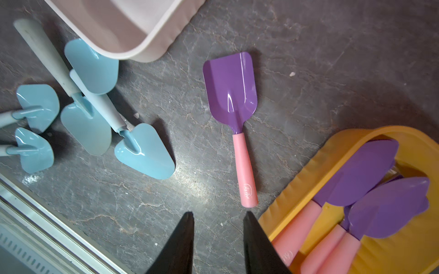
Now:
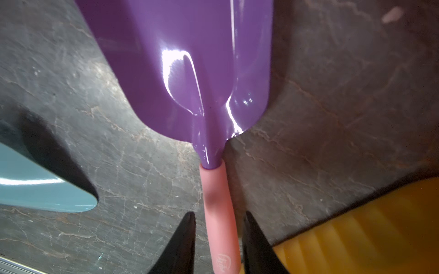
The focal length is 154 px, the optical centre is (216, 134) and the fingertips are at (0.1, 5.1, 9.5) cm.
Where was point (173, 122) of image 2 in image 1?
[221, 115]
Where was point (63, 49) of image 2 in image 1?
[183, 92]
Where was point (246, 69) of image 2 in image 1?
[248, 91]
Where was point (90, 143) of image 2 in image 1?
[181, 131]
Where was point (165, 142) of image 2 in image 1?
[216, 128]
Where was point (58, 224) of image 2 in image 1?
[142, 194]
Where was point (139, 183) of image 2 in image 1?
[200, 154]
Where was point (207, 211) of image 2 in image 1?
[236, 159]
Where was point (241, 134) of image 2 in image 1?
[249, 119]
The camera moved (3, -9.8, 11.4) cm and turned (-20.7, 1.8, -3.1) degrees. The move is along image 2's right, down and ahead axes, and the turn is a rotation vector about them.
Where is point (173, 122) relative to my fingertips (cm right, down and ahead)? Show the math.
Same point in image 1: (221, 115)
Lens distortion: small
Without the rotation = (221, 115) rotated by (20.7, -1.8, 3.1) degrees = (219, 53)
Disparity in y = 53 - 122 = -69 px
Pixels from centre = 53 - 134 = -81 px
Depth = (focal length * move down - pixels from centre * move ahead) / disparity = (154 * (-9.8) - (-81) * 11.4) / (-69) = (-1509.2 - (-923.4)) / (-69) = -585.8 / (-69) = 8.5 cm
Right of the camera = (x - centre x) * depth / focal length = (173 - 216) * 8.5 / 154 = -2.4 cm
Down from the camera = (y - centre y) * depth / focal length = (122 - 134) * 8.5 / 154 = -0.7 cm
From the fingertips = (right, down, depth) - fingertips = (-2.4, -0.7, 8.5) - (0.1, 5.1, 9.5) = (-2.5, -5.8, -1.0) cm
Between the fingers? no
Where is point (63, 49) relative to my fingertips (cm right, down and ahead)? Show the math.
Same point in image 1: (183, 92)
Lens distortion: small
Without the rotation = (183, 92) rotated by (20.7, -1.8, 3.1) degrees = (175, 19)
Disparity in x = 175 - 63 = 112 px
Pixels from centre = 175 - 216 = -41 px
Depth = (focal length * move right - pixels from centre * move ahead) / disparity = (154 * 3 - (-41) * 11.4) / 112 = (462 - (-467.4)) / 112 = 929.4 / 112 = 8.3 cm
Right of the camera: about -8.3 cm
Down from the camera: about -4.2 cm
From the fingertips = (right, down, depth) - fingertips = (-8.3, -4.2, 8.3) - (0.1, 5.1, 9.5) = (-8.4, -9.3, -1.2) cm
Between the fingers? no
